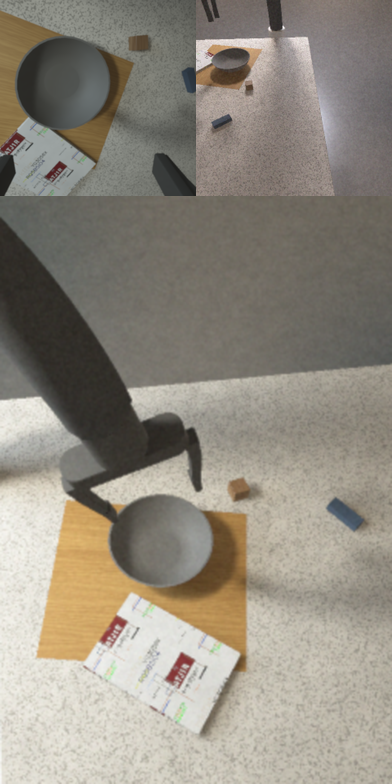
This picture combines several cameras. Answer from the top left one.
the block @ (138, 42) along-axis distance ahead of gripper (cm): 22.0
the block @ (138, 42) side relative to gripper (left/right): right
